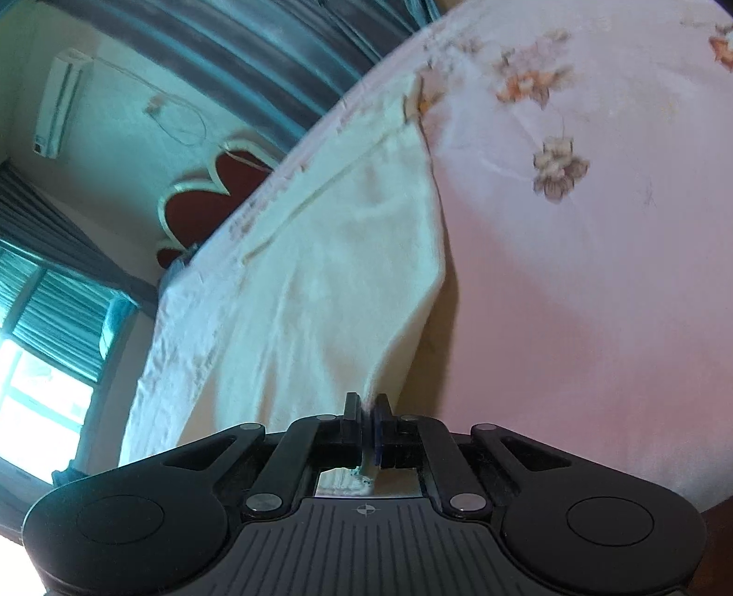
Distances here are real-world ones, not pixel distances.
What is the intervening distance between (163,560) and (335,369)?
209 mm

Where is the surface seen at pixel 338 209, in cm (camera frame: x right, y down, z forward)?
(-3.3, -10.3, 39.4)

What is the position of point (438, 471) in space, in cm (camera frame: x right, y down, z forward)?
(1.5, 3.7, 6.6)

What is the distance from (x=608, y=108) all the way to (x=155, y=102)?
7.654 feet

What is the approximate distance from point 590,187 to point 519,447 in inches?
6.11

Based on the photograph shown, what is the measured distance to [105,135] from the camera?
1713mm

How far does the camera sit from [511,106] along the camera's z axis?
0.816ft

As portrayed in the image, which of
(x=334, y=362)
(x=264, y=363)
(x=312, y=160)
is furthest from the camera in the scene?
(x=312, y=160)

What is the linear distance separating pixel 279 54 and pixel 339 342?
1.808m

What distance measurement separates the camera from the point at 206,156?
193.1 cm

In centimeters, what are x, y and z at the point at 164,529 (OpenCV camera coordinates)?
(-3.4, 3.8, 4.1)

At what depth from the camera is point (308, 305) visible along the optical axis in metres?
0.325

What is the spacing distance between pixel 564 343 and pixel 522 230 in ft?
0.252

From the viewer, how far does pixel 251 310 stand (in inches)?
17.58

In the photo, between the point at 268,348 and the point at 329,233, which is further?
the point at 329,233

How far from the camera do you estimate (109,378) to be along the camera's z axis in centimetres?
197.3

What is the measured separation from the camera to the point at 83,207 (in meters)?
2.125

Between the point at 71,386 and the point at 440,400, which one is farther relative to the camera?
the point at 71,386

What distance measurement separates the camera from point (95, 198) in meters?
2.080

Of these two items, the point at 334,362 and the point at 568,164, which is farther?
the point at 334,362

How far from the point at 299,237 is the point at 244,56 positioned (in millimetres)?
1632

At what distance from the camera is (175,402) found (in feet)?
1.810

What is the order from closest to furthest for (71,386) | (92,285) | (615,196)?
(615,196)
(71,386)
(92,285)
